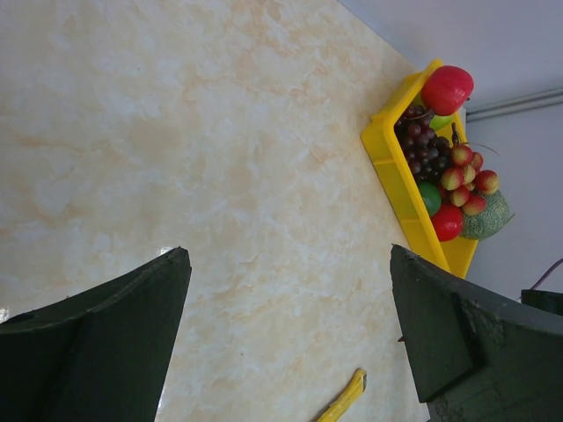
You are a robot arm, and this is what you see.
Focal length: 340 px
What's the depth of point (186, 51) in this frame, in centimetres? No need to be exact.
Close to 35 cm.
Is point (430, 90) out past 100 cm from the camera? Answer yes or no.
no
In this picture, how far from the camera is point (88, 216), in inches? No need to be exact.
About 11 in.
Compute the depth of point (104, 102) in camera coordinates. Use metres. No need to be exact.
0.29 m from the camera.
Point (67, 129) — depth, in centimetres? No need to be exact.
Close to 27 cm.
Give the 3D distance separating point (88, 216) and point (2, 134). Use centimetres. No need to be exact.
Looks like 8 cm.
